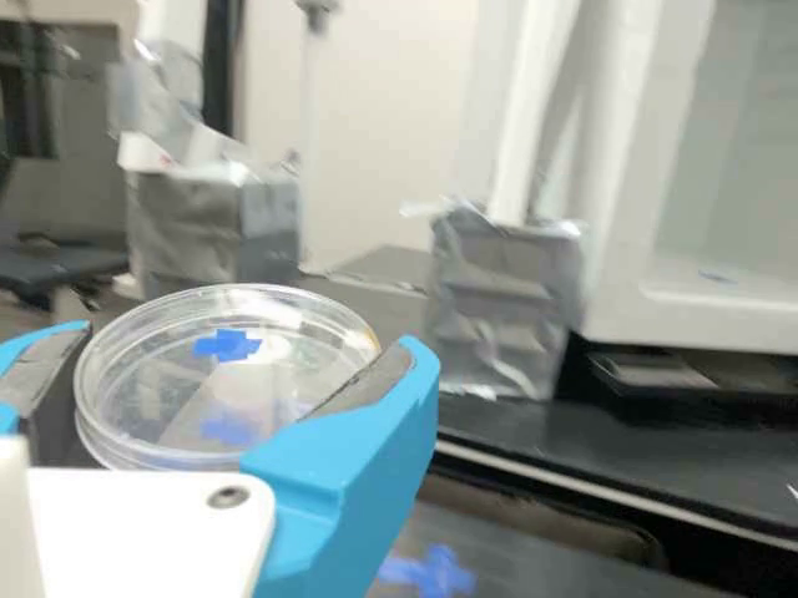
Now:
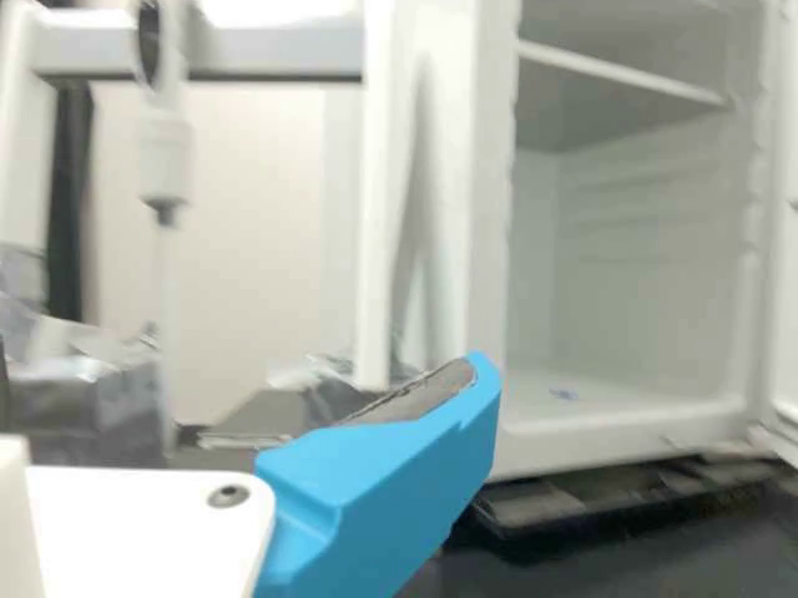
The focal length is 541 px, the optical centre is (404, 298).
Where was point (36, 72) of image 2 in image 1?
out of view
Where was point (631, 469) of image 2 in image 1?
[777, 364]
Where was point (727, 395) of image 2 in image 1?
out of view
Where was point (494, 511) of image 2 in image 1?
[615, 369]
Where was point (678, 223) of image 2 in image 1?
out of view
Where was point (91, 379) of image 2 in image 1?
[239, 183]
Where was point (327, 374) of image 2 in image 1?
[460, 204]
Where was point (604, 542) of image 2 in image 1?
[730, 425]
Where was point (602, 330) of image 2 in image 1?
[775, 219]
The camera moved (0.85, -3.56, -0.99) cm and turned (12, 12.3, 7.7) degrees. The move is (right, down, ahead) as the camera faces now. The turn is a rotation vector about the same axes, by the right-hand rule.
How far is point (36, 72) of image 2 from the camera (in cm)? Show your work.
Match in image 1: out of view, so can't triangulate
Estimated depth ≈ 41.6 cm
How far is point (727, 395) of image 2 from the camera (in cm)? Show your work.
Match in image 1: out of view, so can't triangulate
Estimated depth ≈ 51.0 cm
